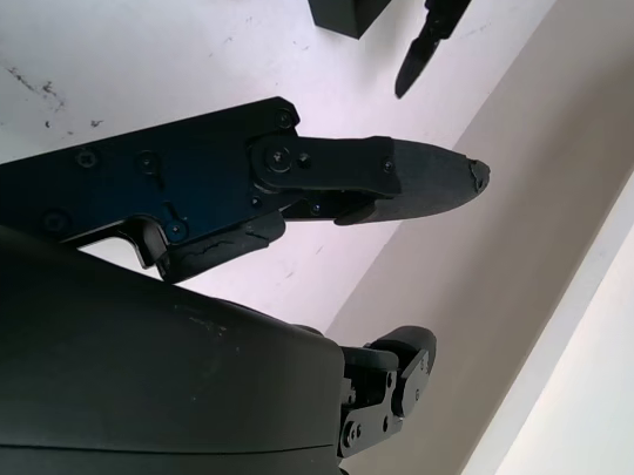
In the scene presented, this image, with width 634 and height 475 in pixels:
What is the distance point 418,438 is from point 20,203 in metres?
0.685

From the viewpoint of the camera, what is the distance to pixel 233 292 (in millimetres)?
403

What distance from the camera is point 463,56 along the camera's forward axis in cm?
66.7

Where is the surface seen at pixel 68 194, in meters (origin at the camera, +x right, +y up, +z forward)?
(-0.039, 0.007, 0.071)

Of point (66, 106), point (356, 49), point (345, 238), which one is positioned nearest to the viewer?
point (66, 106)

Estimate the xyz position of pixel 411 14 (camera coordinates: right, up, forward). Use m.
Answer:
(0.098, 0.232, 0.472)

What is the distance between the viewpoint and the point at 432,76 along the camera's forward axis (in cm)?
61.3

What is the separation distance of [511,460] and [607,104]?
733 millimetres

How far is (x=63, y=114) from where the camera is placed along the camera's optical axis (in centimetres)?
23.0

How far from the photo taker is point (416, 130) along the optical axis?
0.667 meters

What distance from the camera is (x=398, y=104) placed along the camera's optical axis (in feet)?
1.863

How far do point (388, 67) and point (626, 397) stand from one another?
1.754 feet

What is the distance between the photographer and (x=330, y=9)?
316mm

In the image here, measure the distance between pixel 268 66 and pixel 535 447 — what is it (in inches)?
21.70

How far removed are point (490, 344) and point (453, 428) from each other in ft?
0.442

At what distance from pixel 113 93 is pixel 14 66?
5.2 cm

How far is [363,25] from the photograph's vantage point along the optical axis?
0.332 meters

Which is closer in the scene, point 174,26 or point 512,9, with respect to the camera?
point 174,26

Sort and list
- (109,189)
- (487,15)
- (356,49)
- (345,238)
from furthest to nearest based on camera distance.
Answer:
(487,15) > (345,238) > (356,49) > (109,189)

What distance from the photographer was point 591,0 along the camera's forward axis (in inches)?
38.19

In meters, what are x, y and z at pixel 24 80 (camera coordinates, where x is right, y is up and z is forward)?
(-0.134, 0.072, 0.206)

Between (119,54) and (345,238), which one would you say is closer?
(119,54)

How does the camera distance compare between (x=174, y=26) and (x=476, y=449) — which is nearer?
(x=174, y=26)
